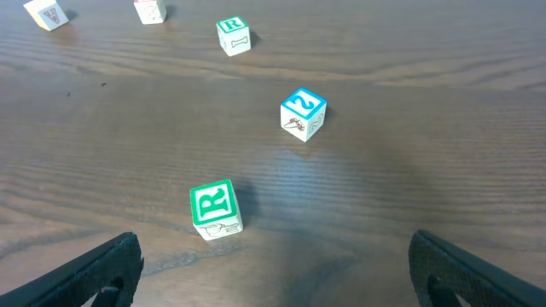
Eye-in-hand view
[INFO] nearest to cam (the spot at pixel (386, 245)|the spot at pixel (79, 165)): the spot at pixel (386, 245)
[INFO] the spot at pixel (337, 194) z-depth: 22.2 centimeters
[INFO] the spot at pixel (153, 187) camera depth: 23.4 centimeters
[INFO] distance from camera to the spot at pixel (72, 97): 30.3 centimeters
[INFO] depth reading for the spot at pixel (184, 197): 22.7 centimeters
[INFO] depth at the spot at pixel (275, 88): 29.6 centimeters
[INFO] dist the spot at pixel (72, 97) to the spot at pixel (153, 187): 16.5 centimeters
